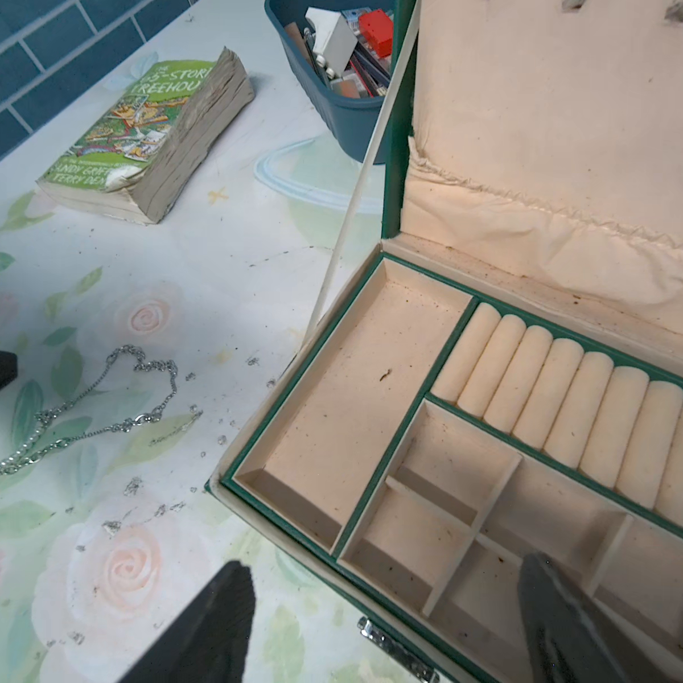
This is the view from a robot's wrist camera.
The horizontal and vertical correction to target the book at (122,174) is twenty-three centimetres left and seven centimetres up.
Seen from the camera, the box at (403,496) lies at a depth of nineteen centimetres.
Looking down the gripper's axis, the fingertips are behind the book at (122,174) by thirty centimetres.
